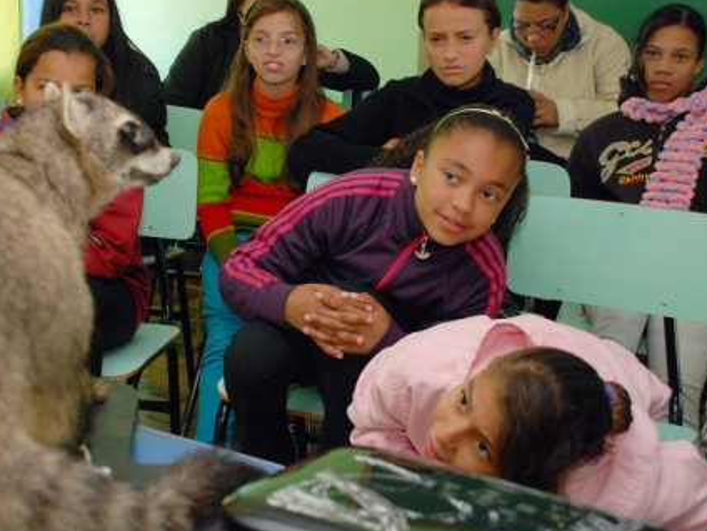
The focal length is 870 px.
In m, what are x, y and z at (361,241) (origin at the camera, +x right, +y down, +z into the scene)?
(0.01, -0.05, 1.63)

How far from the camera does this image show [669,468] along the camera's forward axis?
0.99 m

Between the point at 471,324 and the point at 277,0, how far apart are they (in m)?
1.59

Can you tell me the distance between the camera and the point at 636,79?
261 cm

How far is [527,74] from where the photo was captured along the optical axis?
327cm

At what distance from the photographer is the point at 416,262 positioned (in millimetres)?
1575

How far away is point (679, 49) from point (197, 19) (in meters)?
2.86

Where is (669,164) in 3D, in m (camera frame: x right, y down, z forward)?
(0.84, -0.27, 2.41)

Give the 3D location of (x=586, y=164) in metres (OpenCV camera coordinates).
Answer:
(0.66, -0.29, 2.53)

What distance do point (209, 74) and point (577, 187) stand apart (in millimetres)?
1459

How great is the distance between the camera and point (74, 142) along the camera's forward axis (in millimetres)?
832

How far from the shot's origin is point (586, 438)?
2.93 feet

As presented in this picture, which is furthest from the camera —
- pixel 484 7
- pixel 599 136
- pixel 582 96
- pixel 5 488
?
pixel 582 96

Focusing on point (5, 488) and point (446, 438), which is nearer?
point (5, 488)

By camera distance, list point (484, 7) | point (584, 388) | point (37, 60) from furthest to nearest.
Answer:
point (484, 7) → point (37, 60) → point (584, 388)

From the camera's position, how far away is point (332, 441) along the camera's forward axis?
4.89 ft

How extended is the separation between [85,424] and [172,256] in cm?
195

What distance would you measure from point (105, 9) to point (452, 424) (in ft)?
6.76

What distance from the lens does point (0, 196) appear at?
24.4 inches

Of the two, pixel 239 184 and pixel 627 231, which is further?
pixel 239 184

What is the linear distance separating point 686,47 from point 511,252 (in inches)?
42.3

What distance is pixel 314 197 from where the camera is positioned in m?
1.64

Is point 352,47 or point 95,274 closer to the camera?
point 95,274
